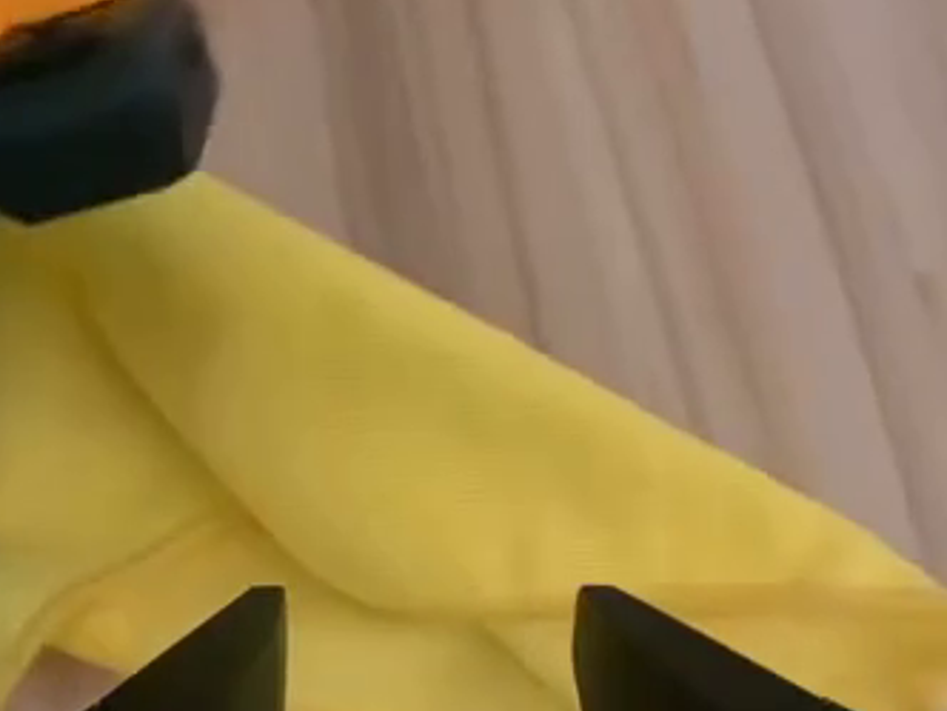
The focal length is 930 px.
Is the yellow towel at (255,418) at a distance of less than 4.7 centimeters from the tips of the gripper fingers?
[1] Yes
[2] No
[2] No
